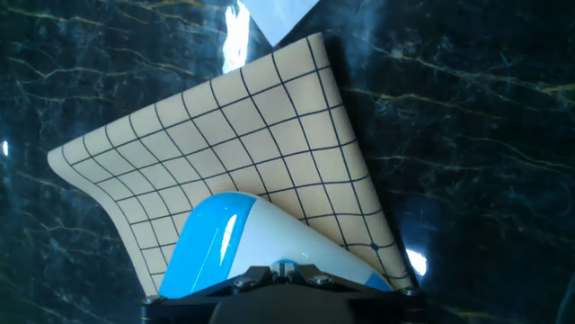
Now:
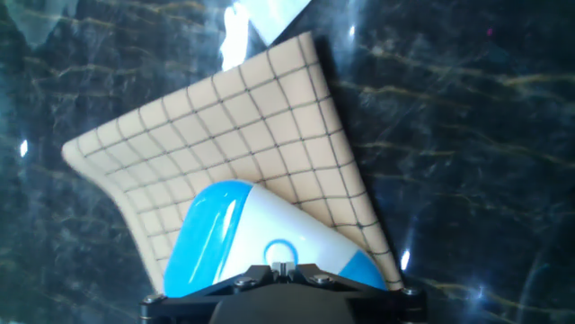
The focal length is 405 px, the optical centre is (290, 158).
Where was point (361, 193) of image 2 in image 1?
[376, 211]
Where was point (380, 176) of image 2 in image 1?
[398, 193]
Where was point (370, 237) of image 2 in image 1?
[386, 259]
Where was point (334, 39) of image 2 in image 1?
[347, 41]
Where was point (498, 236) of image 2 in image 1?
[529, 261]
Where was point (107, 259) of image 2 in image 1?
[98, 273]
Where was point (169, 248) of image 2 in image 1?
[164, 263]
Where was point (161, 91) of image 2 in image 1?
[155, 96]
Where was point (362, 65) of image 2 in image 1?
[379, 70]
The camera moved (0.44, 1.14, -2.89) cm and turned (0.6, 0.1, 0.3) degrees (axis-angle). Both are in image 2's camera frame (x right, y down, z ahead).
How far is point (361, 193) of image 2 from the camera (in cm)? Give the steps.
Same point in image 1: (376, 211)
Lens distortion: small
Corrected for the turn = (376, 211) rotated by (-0.6, -0.1, -0.3) degrees = (376, 215)
Shift in y = 215 - 193 = 22 px
Pixels from centre = 215 - 158 = 57 px
Depth = (focal length * move down - pixels from centre * move ahead) / shift = (405 * 1.14 - 57 * (-2.89)) / 22 = (461.7 - (-164.73)) / 22 = 626.43 / 22 = 28.5 cm
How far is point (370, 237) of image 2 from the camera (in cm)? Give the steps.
Same point in image 1: (386, 259)
Lens distortion: small
Corrected for the turn = (386, 259) rotated by (-0.6, -0.1, -0.3) degrees = (386, 263)
Shift in y = 263 - 237 = 26 px
Pixels from centre = 263 - 158 = 105 px
Depth = (focal length * move down - pixels from centre * move ahead) / shift = (405 * 1.14 - 105 * (-2.89)) / 26 = (461.7 - (-303.45)) / 26 = 765.15 / 26 = 29.4 cm
